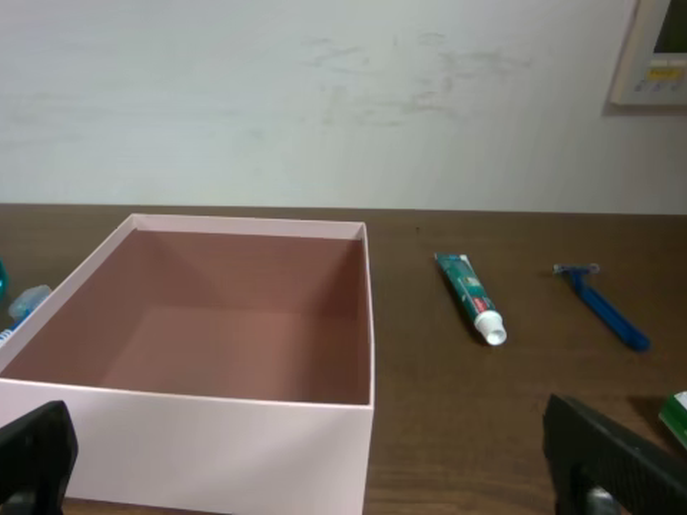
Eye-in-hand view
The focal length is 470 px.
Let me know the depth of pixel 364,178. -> Approximately 61.5 cm
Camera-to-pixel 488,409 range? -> Approximately 33.3 cm
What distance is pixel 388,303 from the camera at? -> Approximately 44.1 cm
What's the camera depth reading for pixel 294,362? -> Approximately 36.2 cm
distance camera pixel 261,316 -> Approximately 41.1 cm
